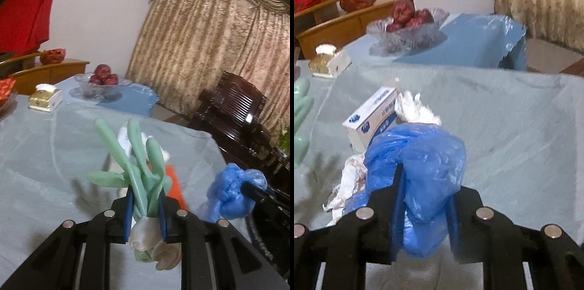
the point at (556, 150) vs the crumpled blue plastic bag @ (420, 163) closest: the crumpled blue plastic bag @ (420, 163)
line length the crumpled blue plastic bag @ (420, 163) to the point at (379, 215): 3.8cm
the point at (415, 66) vs the desk @ (516, 125) closest: the desk @ (516, 125)
